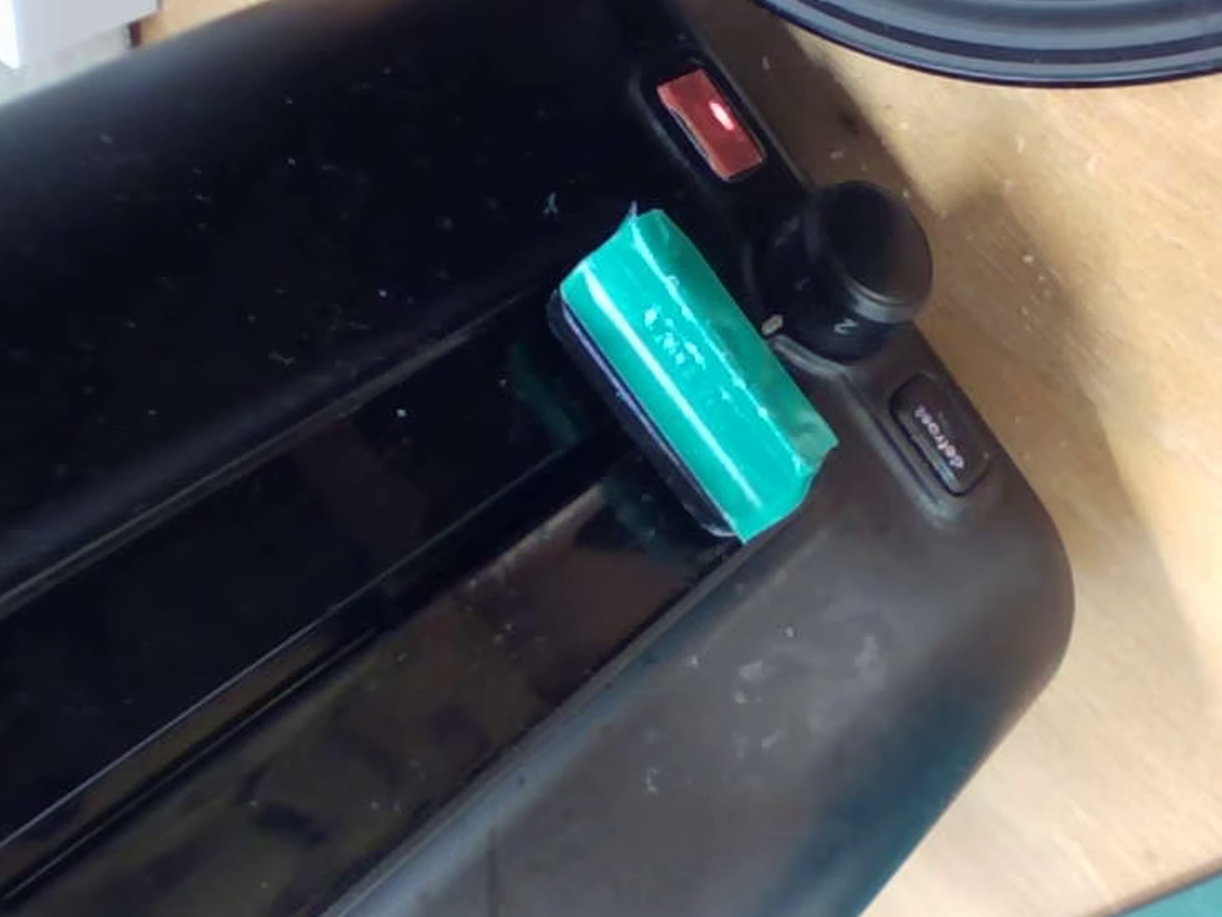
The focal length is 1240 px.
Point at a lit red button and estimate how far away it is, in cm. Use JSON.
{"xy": [711, 124], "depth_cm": 21.3}
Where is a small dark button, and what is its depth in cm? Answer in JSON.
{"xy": [937, 434], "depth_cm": 22.2}
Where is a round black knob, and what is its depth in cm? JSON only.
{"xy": [847, 265], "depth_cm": 19.9}
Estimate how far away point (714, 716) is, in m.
0.190
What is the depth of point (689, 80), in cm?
21.4
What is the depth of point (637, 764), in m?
0.182
